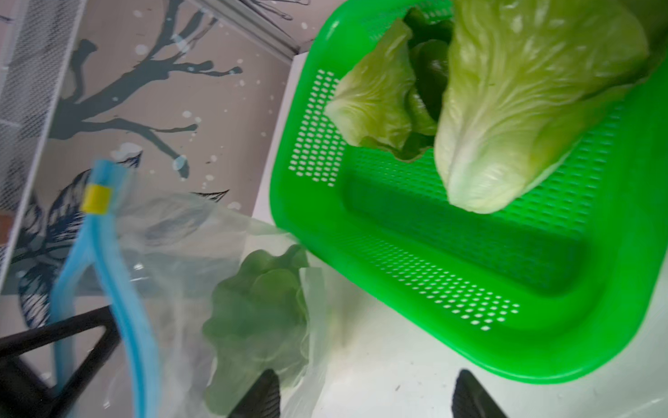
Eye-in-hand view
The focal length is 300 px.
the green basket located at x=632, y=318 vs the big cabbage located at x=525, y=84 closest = green basket
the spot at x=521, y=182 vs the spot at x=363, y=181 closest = spot at x=521, y=182
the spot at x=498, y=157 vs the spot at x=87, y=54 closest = spot at x=498, y=157
